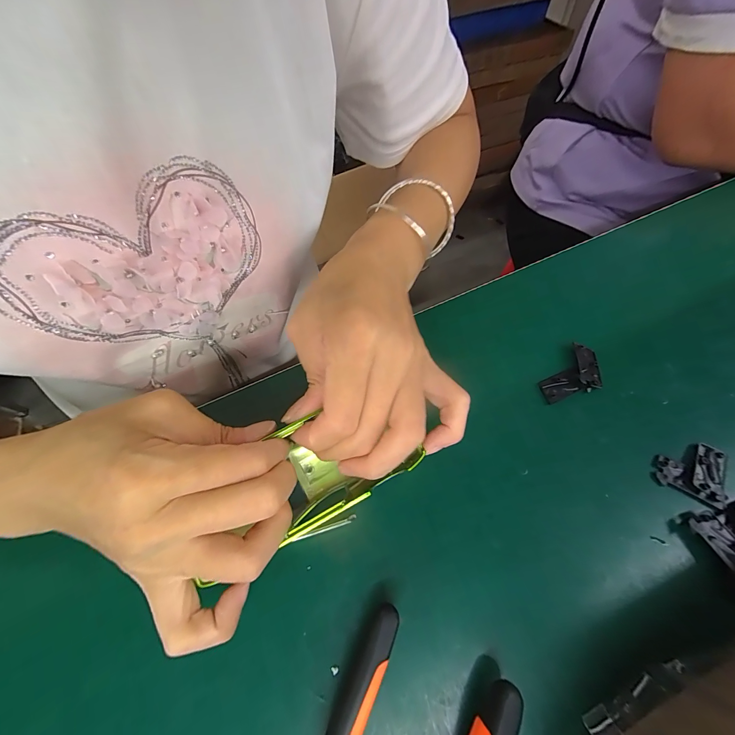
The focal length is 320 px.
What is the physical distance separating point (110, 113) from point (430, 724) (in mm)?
298

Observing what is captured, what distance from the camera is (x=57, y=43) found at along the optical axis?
113 millimetres

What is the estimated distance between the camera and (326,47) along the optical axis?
0.562 ft

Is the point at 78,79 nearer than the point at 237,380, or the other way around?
the point at 78,79

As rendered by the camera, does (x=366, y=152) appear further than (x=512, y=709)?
Yes

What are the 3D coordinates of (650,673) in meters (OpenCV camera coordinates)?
(0.126, 0.136, 0.144)

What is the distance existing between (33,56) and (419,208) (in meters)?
0.206

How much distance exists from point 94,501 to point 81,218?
123 millimetres

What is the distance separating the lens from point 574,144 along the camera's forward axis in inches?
19.06

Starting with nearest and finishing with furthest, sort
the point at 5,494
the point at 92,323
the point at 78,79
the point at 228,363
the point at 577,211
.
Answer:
the point at 78,79
the point at 5,494
the point at 92,323
the point at 228,363
the point at 577,211

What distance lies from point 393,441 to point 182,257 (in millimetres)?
154

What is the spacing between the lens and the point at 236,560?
0.136 meters

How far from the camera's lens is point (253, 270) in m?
0.216

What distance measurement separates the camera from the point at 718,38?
27.8 cm

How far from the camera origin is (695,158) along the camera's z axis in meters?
0.335

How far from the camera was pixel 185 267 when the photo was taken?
18.9 centimetres

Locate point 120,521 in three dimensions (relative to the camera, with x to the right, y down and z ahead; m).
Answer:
(-0.093, 0.058, 0.122)

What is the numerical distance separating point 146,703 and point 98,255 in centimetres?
21.9

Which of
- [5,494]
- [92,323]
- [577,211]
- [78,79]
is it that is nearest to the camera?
[78,79]

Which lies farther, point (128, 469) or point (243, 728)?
point (243, 728)

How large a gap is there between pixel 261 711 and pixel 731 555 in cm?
24.4

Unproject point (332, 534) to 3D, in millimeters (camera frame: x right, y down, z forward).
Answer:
(-20, 96, 188)

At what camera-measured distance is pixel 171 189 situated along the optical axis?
6.47 inches
